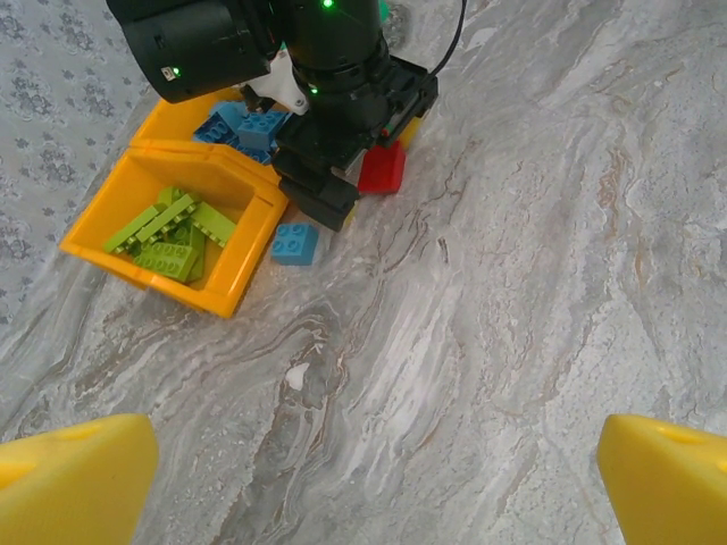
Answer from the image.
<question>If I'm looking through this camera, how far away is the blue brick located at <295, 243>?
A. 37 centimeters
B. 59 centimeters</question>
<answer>A</answer>
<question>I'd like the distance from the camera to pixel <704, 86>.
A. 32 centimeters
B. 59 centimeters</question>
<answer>A</answer>
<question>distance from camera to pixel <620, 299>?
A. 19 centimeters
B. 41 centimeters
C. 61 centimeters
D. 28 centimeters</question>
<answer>D</answer>
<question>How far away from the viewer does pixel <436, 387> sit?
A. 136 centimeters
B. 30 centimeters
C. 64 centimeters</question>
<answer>B</answer>
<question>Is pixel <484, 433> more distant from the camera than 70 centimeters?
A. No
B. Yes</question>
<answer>A</answer>
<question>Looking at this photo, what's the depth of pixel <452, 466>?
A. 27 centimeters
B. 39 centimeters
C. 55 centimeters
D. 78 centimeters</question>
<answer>A</answer>
